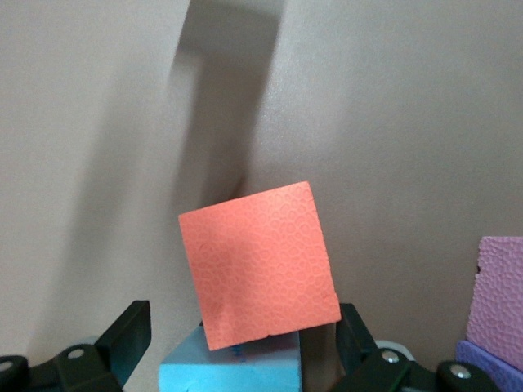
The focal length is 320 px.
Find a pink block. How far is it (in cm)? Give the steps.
Position in the image: (257, 252)
Endpoints: (243, 197), (275, 334)
Span in the image = √((275 − 243)² + (334 − 197)²) = 141 px
Real span ≈ 5.8 cm
Depth = focal length × real span ÷ span in the image = 320 × 5.8 ÷ 141 = 13.2 cm
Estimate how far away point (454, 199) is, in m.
0.188
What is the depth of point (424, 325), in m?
0.181
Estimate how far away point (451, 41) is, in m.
0.199
